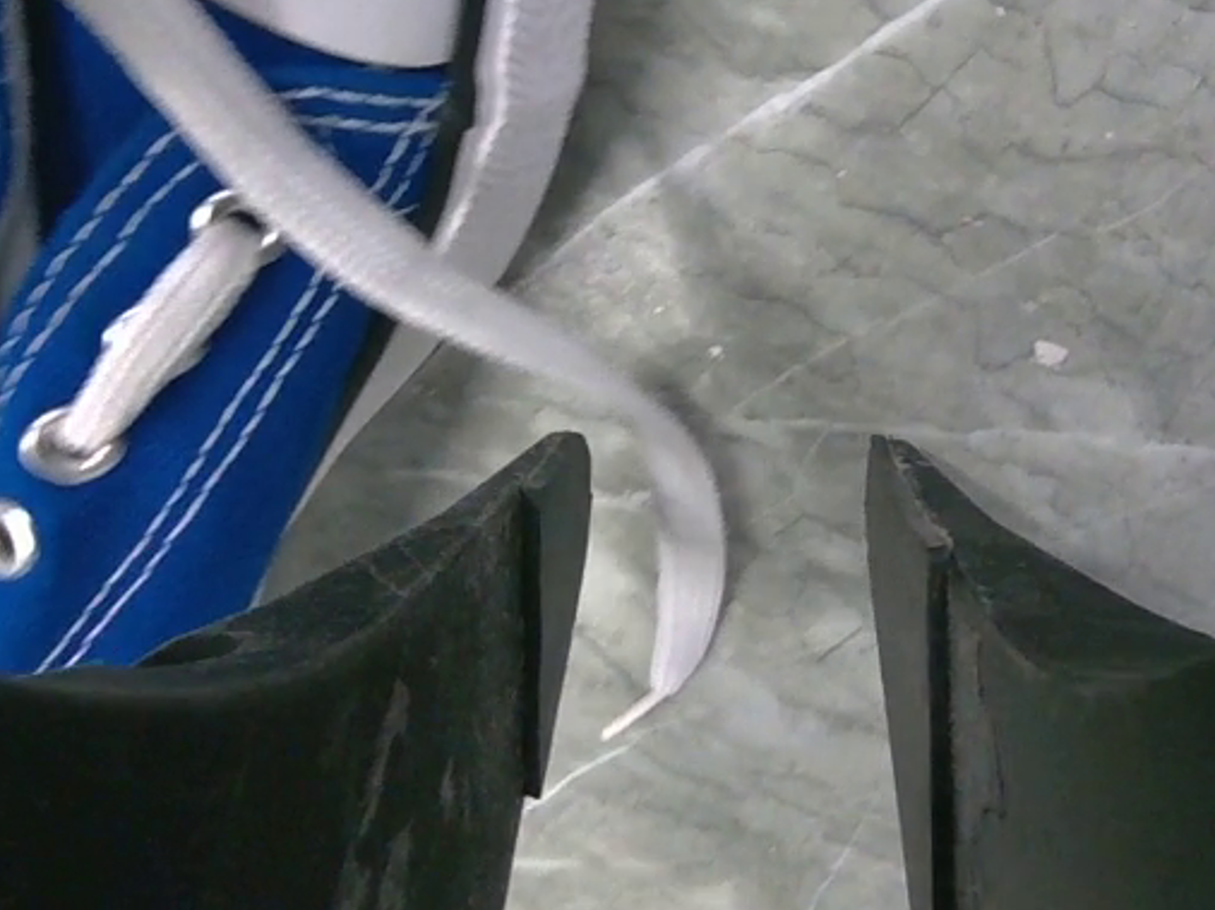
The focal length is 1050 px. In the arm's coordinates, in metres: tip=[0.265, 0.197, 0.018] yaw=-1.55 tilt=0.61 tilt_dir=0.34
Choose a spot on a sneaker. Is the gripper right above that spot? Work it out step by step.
Sneaker: at (183, 183)
Spot straight below the gripper: (743, 435)
Error right in the picture ≈ -0.049 m
Error up in the picture ≈ 0.045 m
Picture right, in the arm's axes = (cos(yaw), sin(yaw)) = (cos(-1.55), sin(-1.55)) = (0.021, -1.000)
Picture up, in the arm's axes = (-sin(yaw), cos(yaw)) = (1.000, 0.021)
Move = error right × picture right + error up × picture up = -0.049 × (0.021, -1.000) + 0.045 × (1.000, 0.021) = (0.044, 0.050) m
Goal = tip + move = (0.265, 0.197) + (0.044, 0.050) = (0.309, 0.247) m
Distance to move = √(0.044² + 0.050²) = 0.067 m
Lined up (within 0.02 m)? 0.067 ≥ 0.02, so no
